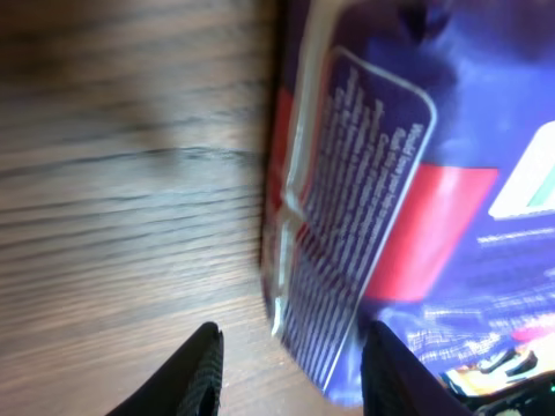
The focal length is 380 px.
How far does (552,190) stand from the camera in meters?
0.075

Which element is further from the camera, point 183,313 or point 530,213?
point 183,313

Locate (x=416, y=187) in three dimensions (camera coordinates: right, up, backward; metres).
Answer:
(0.025, 0.004, -0.066)

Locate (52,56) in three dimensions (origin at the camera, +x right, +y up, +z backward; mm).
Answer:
(-43, 29, -73)

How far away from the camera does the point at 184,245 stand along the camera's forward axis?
0.120 metres

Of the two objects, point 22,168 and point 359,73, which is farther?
point 22,168

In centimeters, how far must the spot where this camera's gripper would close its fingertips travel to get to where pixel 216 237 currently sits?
4.2

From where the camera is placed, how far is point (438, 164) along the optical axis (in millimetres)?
63

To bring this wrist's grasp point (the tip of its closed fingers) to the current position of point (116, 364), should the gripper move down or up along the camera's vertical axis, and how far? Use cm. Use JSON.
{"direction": "down", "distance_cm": 3.1}

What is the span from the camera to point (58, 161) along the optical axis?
88mm

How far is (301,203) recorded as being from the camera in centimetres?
9.1

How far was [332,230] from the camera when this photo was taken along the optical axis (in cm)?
8.3

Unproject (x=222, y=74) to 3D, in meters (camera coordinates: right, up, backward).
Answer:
(-0.012, 0.030, -0.086)

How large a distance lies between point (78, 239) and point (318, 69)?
0.262ft

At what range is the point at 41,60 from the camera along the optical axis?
2.87 inches

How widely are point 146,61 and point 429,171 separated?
0.199 feet

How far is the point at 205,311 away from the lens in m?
0.149

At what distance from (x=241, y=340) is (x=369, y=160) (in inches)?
5.21

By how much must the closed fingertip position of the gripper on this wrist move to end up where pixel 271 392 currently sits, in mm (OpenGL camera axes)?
(-5, -81, -139)

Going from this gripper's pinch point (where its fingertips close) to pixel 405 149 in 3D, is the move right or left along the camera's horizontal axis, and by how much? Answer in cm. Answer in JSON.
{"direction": "right", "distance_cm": 2.0}

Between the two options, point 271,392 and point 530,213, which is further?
point 271,392

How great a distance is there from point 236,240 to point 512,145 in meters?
0.086

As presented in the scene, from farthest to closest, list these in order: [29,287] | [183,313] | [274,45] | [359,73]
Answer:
[183,313], [29,287], [274,45], [359,73]

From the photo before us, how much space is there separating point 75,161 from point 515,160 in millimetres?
93

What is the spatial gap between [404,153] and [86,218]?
3.26 inches

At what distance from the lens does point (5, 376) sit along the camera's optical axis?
0.448ft

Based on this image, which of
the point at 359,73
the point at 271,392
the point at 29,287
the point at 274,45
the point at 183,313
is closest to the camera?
the point at 359,73
